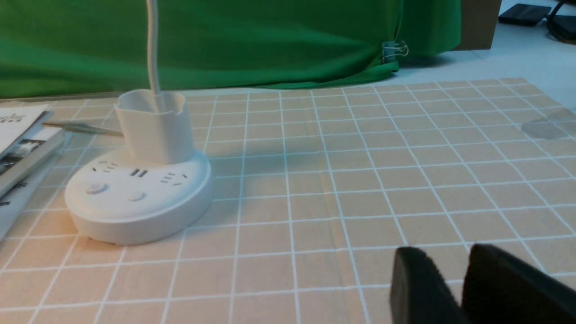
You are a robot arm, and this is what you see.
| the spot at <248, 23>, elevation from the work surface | 94 mm |
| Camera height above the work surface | 258 mm |
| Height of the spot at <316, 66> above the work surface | 25 mm |
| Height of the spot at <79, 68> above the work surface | 47 mm |
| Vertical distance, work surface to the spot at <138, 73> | 34 mm |
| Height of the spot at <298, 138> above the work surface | 0 mm |
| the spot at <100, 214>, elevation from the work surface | 29 mm |
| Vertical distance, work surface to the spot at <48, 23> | 109 mm |
